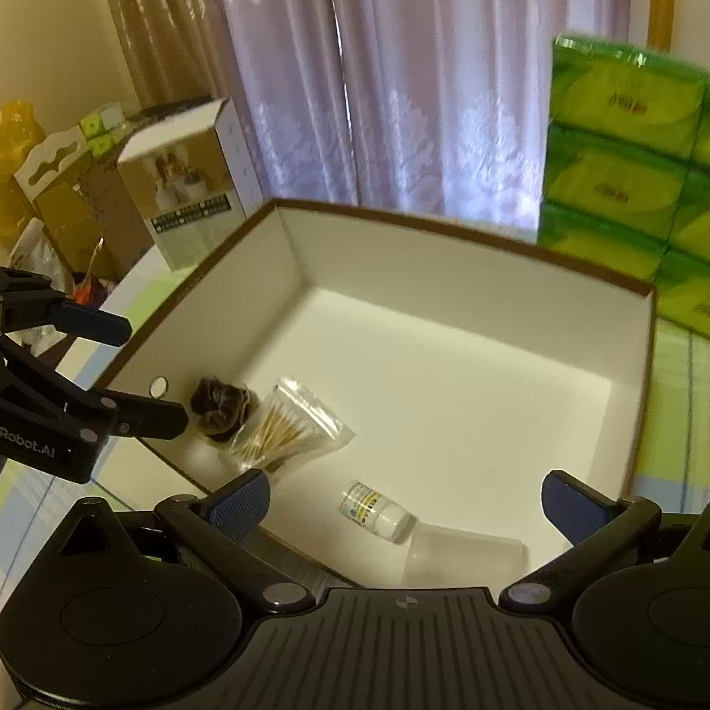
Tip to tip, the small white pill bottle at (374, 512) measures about 2.0 inches.
